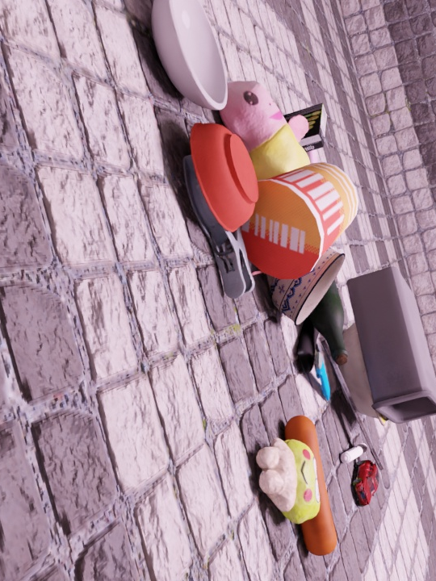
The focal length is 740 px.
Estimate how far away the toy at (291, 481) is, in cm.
80.4
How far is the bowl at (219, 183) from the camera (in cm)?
79.6
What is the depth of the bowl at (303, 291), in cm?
98.5
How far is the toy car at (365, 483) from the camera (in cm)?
119.5
